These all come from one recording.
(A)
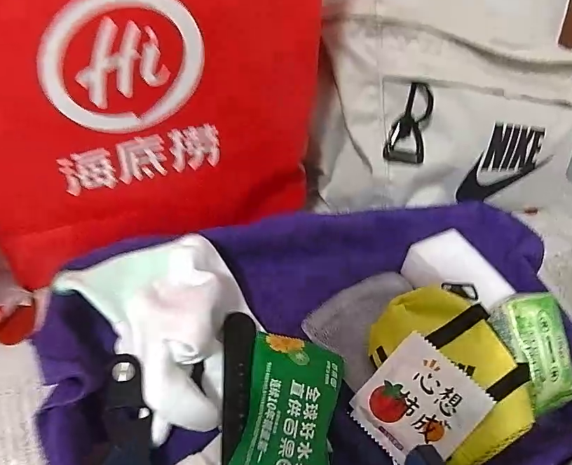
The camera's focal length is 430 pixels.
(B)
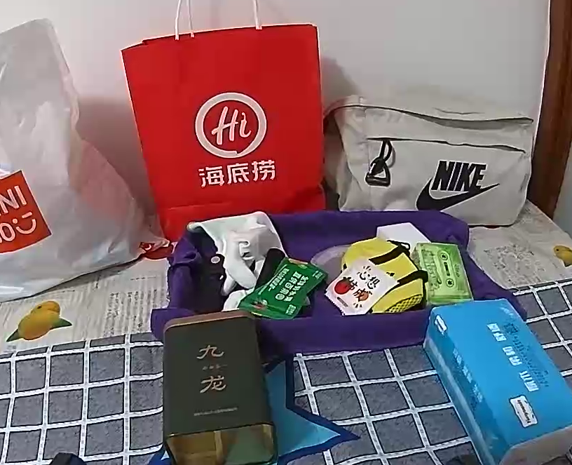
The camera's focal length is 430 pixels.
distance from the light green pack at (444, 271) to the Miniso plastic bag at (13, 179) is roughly 18.6 in
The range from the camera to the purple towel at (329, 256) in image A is 12.2 in.
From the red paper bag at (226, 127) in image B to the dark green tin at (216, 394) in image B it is 13.2 in.
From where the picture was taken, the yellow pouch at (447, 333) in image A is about 9.5 in away.
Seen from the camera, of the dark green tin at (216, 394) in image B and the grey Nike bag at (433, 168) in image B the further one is the grey Nike bag.
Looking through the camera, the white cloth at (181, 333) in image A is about 8.1 in away.
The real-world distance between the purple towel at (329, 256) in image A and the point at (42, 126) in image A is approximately 8.2 in.
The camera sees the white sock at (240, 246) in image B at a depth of 18.8 in.
